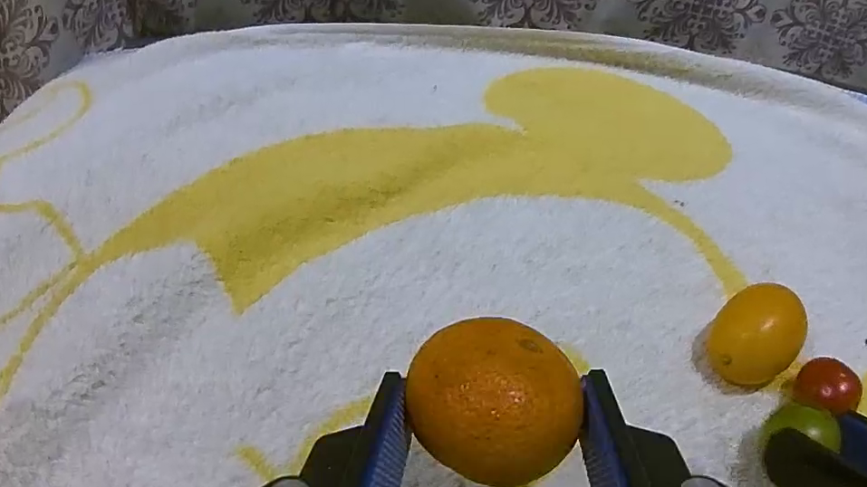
Prompt: How wide is the orange @ 492,392, for grasping purposes? Use a full sentence.
Response: For the orange @ 492,392, the width is 37 mm.

Prompt: Farther one, the green fruit @ 809,421 or the orange @ 492,392? Use a full sentence.
Response: In terms of distance to the camera, between the green fruit @ 809,421 and the orange @ 492,392 the larger belongs to the green fruit.

